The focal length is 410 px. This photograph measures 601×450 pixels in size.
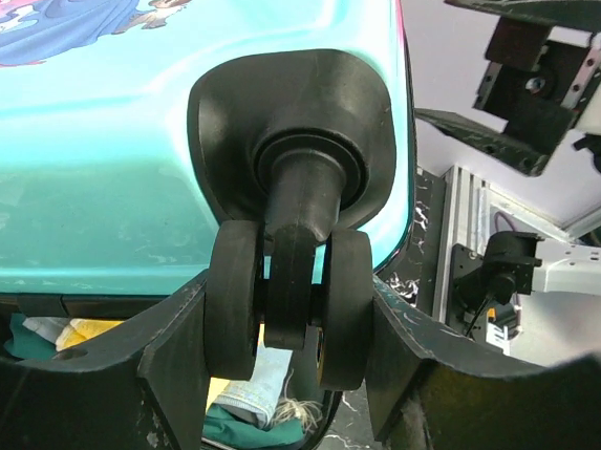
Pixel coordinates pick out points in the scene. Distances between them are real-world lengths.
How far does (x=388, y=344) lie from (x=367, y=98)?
86 mm

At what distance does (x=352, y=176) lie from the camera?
140mm

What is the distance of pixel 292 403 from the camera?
40.4 cm

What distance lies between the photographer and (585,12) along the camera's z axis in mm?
305

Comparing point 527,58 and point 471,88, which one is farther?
point 471,88

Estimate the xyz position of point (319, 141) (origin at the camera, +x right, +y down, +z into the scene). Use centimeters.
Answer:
(0.6, -2.7, 13.3)

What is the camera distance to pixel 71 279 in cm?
18.9

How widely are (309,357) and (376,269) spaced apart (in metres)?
0.277

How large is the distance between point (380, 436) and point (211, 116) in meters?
0.113

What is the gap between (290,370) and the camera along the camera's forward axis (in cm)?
41.9

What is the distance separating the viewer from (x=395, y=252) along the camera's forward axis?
0.205 m

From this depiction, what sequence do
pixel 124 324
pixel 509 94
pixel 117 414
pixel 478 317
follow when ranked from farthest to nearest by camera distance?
pixel 478 317
pixel 509 94
pixel 124 324
pixel 117 414

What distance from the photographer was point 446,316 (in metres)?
0.646

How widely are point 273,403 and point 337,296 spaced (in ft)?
0.945

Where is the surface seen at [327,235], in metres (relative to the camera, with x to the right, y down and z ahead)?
(0.008, 0.003, 0.124)

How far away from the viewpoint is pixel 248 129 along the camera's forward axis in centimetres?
14.3

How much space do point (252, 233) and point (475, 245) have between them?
0.727 metres

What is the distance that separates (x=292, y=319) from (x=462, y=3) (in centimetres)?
31.9

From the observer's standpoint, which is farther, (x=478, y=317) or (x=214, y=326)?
(x=478, y=317)

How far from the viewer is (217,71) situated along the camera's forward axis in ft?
0.485

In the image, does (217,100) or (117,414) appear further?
(217,100)

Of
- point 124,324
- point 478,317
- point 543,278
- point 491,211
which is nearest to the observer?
point 124,324

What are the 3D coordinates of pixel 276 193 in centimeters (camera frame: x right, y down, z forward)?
(-0.8, -1.0, 13.0)
